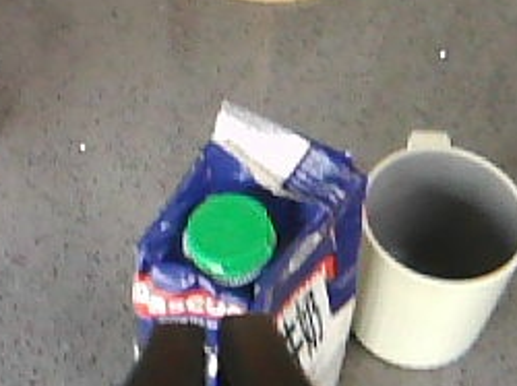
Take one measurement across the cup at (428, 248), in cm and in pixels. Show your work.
True size ≈ 11.7 cm
Edges: (369, 348), (483, 157)
Size in pixels = √((483 − 369)² + (348 − 157)²) = 222 px
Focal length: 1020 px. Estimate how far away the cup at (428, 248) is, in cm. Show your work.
Distance from the camera = focal length × true size ÷ size in pixels = 1020 × 11.7 ÷ 222 = 53.8 cm
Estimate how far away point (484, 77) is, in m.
0.669
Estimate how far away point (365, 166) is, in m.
0.618
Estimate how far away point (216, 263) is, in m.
0.359
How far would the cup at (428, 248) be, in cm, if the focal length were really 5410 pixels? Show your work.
Distance from the camera = focal length × true size ÷ size in pixels = 5410 × 11.7 ÷ 222 = 285.1 cm
